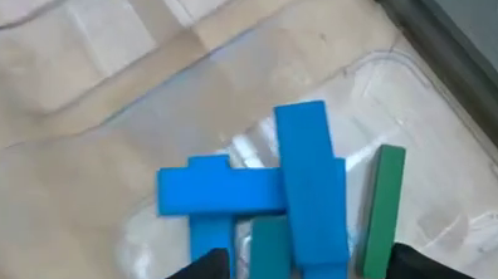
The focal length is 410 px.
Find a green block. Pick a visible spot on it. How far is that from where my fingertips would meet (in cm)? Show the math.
Where the fingertips would meet: pixel (312, 263), depth: about 10.9 cm
Green block: pixel (384, 191), depth: about 22.7 cm
Ahead = object depth - fingertip depth = 22.7 - 10.9 = 11.8 cm
Right of the fingertips: about 5.2 cm
Down from the fingertips: about -2.0 cm
Distance = sqrt(ahead^2 + right^2 + down^2) = sqrt(11.8^2 + 5.2^2 + (-2.0)^2) = 13.0 cm
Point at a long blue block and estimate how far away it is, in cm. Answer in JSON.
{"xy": [272, 255], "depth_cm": 23.1}
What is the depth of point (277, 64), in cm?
27.4
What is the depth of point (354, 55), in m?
0.273
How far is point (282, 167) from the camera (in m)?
0.230
